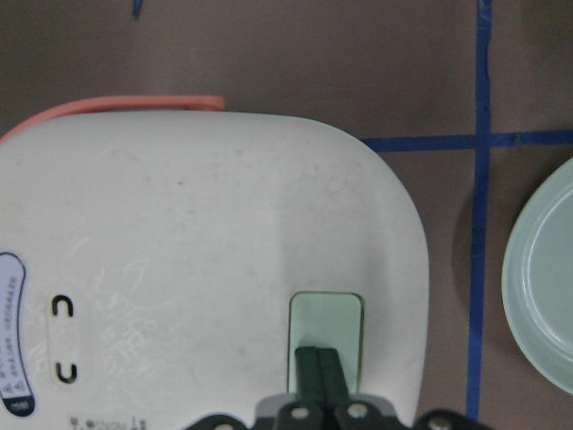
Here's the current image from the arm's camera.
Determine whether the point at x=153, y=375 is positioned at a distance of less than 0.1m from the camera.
no
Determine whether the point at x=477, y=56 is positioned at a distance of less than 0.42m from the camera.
yes
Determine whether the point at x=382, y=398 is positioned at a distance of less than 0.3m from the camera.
yes
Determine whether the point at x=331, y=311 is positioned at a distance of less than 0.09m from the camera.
no
